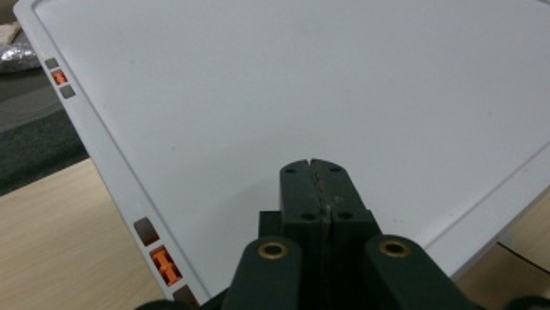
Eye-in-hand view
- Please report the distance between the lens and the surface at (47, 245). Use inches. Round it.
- 12 in
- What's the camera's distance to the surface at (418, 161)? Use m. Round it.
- 0.11 m
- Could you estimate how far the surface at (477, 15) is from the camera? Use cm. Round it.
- 19 cm
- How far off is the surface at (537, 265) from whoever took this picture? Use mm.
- 273 mm
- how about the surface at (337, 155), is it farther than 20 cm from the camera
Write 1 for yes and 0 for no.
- 0
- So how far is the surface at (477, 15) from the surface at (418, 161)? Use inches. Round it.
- 5 in
